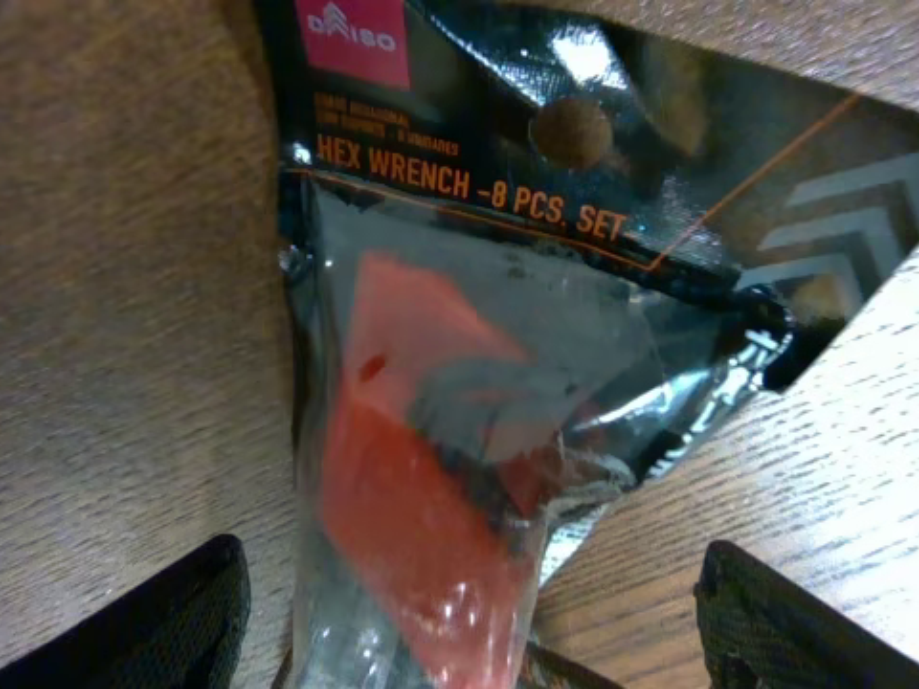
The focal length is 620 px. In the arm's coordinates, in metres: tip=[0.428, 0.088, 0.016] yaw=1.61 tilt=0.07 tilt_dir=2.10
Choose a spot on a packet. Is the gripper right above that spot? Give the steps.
Packet: at (602, 213)
Going straight down, the gripper lands at: (463, 480)
Error right in the image: about 0.021 m
Error up in the image: about 0.050 m
Image right, in the arm's axes = (cos(yaw), sin(yaw)) = (cos(1.61), sin(1.61)) = (-0.039, 0.999)
Image up, in the arm's axes = (-sin(yaw), cos(yaw)) = (-0.999, -0.039)
Move = error right * image right + error up * image up = 0.021 * (-0.039, 0.999) + 0.050 * (-0.999, -0.039) = (-0.051, 0.019) m
Target = tip + move = (0.428, 0.088) + (-0.051, 0.019) = (0.377, 0.107) m
Distance to move = sqrt((-0.051)^2 + 0.019^2) = 0.054 m
Lined up (within 0.02 m)? 0.054 >= 0.02, so no
